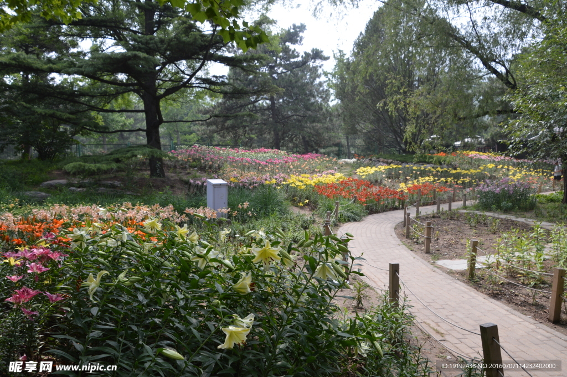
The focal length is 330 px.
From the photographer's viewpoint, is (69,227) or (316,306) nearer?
(316,306)

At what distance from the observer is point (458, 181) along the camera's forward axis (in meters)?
14.5

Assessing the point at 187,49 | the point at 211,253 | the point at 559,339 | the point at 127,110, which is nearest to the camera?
the point at 211,253

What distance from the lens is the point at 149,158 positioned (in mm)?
10719

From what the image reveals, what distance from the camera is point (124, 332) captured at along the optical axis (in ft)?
5.89

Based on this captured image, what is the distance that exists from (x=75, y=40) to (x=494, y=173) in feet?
60.6

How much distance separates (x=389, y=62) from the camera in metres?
12.3

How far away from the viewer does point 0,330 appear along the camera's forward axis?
1.72 metres

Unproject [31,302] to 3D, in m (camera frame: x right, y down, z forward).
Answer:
(-1.47, 0.66, 1.94)

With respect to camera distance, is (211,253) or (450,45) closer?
(211,253)

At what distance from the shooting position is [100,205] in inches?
302

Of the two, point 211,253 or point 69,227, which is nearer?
point 211,253

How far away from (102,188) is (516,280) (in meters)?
10.2

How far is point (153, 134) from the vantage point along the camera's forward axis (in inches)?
450

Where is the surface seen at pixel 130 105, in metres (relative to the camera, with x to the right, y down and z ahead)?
(-7.49, -4.08, 16.33)

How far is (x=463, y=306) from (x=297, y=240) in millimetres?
2867

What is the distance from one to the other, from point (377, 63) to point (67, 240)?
11.6 meters

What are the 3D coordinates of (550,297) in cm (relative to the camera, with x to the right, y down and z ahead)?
(349, 142, 434)

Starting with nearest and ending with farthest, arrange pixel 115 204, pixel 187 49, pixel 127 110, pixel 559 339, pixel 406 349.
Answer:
pixel 406 349 → pixel 559 339 → pixel 115 204 → pixel 187 49 → pixel 127 110

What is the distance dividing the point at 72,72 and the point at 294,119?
22.0m

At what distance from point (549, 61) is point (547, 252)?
4.74m

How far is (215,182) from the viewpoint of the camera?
6859 mm

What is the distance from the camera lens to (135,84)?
10586 millimetres
